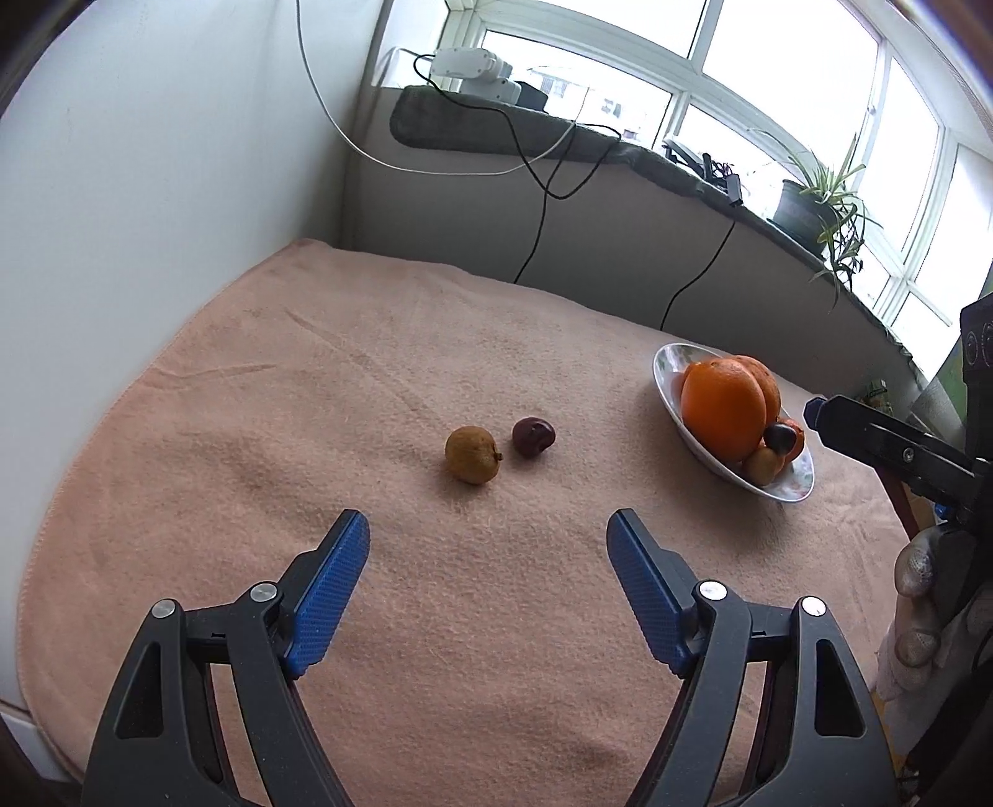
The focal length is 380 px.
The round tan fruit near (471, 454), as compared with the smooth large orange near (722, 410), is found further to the left in the image.
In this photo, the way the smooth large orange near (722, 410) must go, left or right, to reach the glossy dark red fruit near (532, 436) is left.
